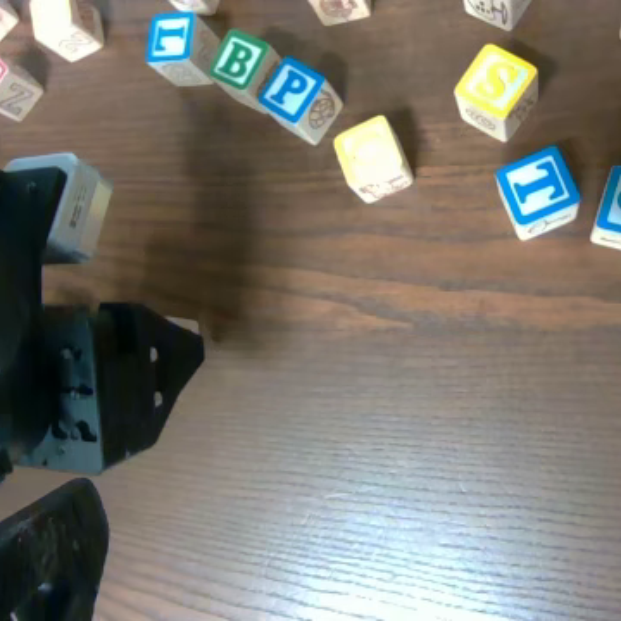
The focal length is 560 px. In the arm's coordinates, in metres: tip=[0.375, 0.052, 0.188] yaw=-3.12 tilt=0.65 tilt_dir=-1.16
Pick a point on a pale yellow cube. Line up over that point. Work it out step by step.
Pale yellow cube: at (375, 156)
Where the gripper would land: (480, 440)
Offset right in the picture ~ -0.045 m
Offset up in the picture ~ 0.141 m
Picture right, in the arm's axes = (cos(yaw), sin(yaw)) = (cos(-3.12), sin(-3.12)) = (-1.000, -0.022)
Picture up, in the arm's axes = (-sin(yaw), cos(yaw)) = (0.022, -1.000)
Move = offset right * picture right + offset up * picture up = -0.045 * (-1.000, -0.022) + 0.141 * (0.022, -1.000) = (0.048, -0.140) m
New position = tip + move = (0.375, 0.052) + (0.048, -0.140) = (0.423, -0.088) m
Distance to move = sqrt(0.048**2 + (-0.140)**2) = 0.148 m
Lined up before moving (within 0.02 m)? 0.148 >= 0.02, so no
